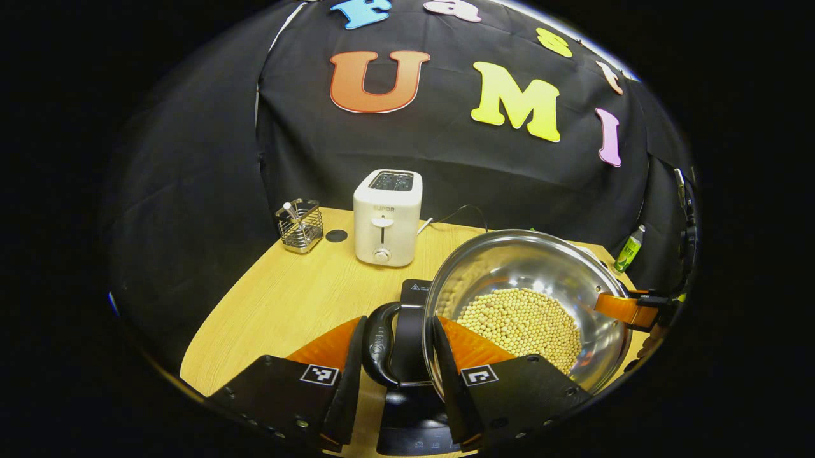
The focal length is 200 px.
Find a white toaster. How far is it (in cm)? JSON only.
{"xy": [389, 191], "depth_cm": 34.4}
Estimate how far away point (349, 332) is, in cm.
11.1
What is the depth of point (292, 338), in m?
0.219
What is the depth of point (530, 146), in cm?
51.8
